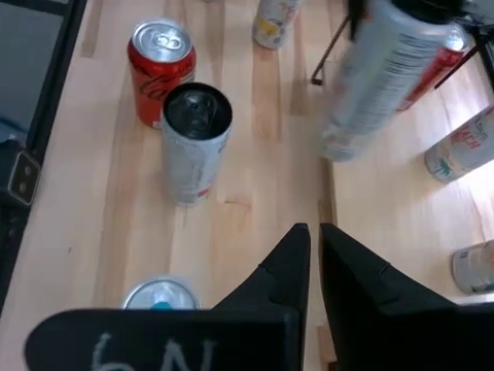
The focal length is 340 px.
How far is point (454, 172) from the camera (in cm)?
43.7
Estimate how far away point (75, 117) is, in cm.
38.7
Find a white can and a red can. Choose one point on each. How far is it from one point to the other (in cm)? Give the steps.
White can: pixel (198, 113), depth ≈ 26.5 cm
Red can: pixel (458, 42), depth ≈ 39.3 cm
Difference in the image plane ≈ 29.5 cm
Depth difference = 39.3 − 26.5 = 12.8 cm
Total distance = √(difference in the image plane² + depth difference²) = √(29.5² + 12.8²) = 32.2 cm
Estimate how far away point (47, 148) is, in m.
0.364
